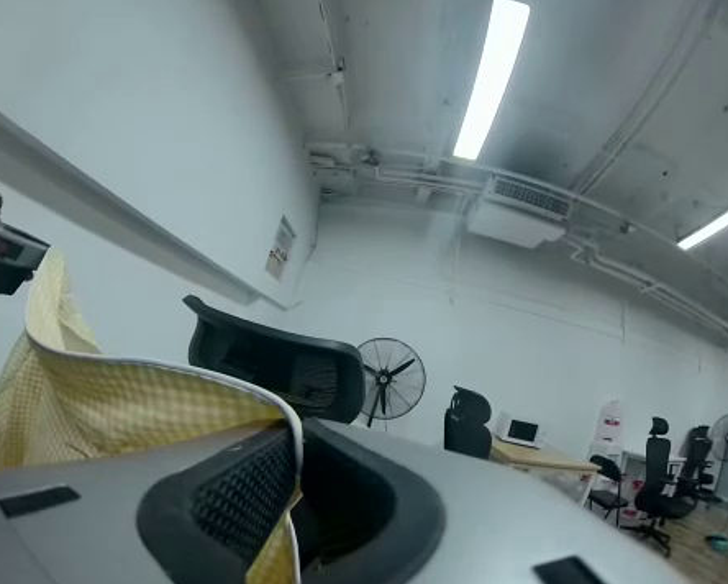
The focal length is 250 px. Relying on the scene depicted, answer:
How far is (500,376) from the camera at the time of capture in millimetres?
2636

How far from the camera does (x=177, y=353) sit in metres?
1.325

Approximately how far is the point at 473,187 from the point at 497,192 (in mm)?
360

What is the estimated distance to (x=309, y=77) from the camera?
1531 mm

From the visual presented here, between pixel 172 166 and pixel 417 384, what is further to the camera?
pixel 417 384

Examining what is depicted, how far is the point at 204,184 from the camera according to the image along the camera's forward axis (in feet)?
3.823

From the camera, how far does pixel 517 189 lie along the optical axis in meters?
2.333

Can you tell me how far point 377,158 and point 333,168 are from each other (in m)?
0.657

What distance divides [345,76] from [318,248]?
6.258ft

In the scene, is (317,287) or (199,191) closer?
(199,191)

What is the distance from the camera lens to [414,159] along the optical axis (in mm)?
2628

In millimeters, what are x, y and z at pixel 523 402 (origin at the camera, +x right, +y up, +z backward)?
(1840, -1192, -2541)

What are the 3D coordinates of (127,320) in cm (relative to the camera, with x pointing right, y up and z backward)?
(-120.5, -14.3, -91.3)

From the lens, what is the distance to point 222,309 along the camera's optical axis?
1.751m

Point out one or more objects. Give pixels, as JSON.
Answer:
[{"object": "fabric", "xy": [268, 578]}]

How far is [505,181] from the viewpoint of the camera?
2.302 meters

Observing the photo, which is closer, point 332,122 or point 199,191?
point 199,191

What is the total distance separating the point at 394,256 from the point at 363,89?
5.927ft
